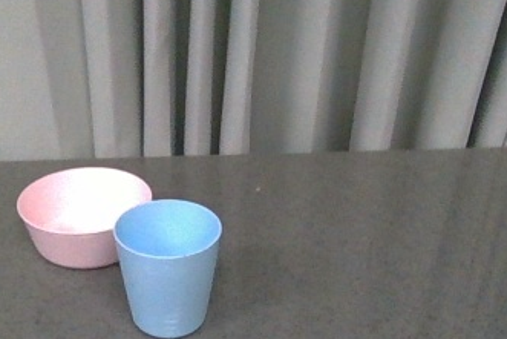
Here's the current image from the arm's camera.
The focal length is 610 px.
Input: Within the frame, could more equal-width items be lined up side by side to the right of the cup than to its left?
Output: Yes
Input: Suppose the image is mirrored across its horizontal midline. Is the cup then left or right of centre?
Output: Left
